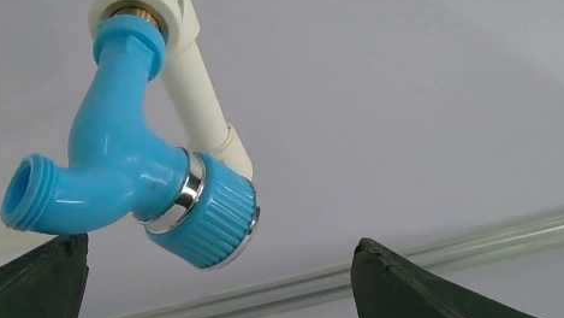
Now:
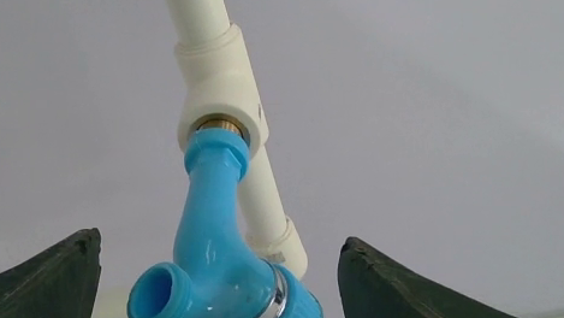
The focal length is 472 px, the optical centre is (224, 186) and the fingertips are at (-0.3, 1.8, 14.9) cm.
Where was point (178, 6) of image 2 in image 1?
out of view
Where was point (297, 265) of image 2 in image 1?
[241, 173]
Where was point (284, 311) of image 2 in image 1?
[201, 196]
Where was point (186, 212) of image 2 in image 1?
[85, 104]
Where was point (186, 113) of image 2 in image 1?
[97, 1]
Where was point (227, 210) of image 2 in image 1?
[132, 100]
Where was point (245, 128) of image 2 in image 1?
[162, 17]
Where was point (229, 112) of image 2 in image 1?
out of view
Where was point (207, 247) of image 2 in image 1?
[105, 139]
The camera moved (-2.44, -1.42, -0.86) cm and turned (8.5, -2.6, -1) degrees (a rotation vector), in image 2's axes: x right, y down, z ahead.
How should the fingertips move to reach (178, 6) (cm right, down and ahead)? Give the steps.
Same point in image 1: out of view, so can't triangulate
Depth by eye ≈ 19.0 cm
Right of the camera = (x - centre x) * depth / focal length = (178 - 224) * 19.0 / 472 = -1.9 cm
Down from the camera = (y - centre y) * depth / focal length = (6 - 186) * 19.0 / 472 = -7.2 cm
From the fingertips = (right, down, depth) - fingertips = (-1.9, -7.2, 19.0) - (-0.3, 1.8, 14.9) = (-1.6, -9.0, 4.1) cm
Would the fingertips close on that exact spot? no
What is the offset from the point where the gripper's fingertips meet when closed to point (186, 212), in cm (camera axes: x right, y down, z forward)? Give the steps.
Same point in image 1: (85, 104)
Lens distortion: small
With the camera's turn undone = (85, 104) rotated by (-8.5, 2.6, 1) degrees = (111, 173)
Parallax in x = 111 - 186 = -75 px
Pixels from centre = 111 - 224 = -113 px
Depth = (focal length * move right - pixels from centre * move ahead) / parallax = (472 * (-2.44) - (-113) * (-0.86)) / (-75) = (-1151.68 - 97.18) / (-75) = -1248.86 / (-75) = 16.7 cm
Right of the camera = (x - centre x) * depth / focal length = (186 - 224) * 16.7 / 472 = -1.3 cm
Down from the camera = (y - centre y) * depth / focal length = (212 - 186) * 16.7 / 472 = 0.9 cm
From the fingertips = (right, down, depth) - fingertips = (-1.3, 0.9, 16.7) - (-0.3, 1.8, 14.9) = (-1.0, -0.9, 1.8) cm
Would the fingertips close on that exact spot? no
